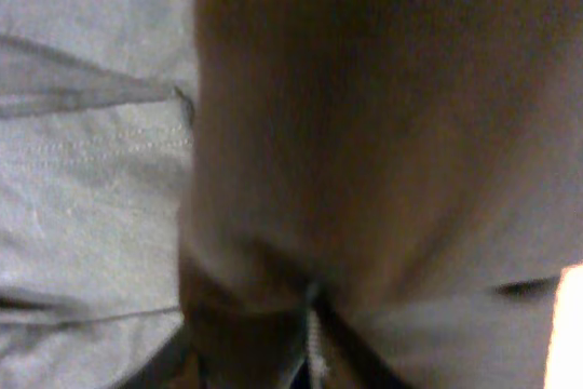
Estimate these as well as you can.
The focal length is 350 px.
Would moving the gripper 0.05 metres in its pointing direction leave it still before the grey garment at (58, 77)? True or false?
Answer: True
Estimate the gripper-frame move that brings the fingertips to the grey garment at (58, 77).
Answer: 8.7 centimetres left, 5.5 centimetres up, 8.1 centimetres forward
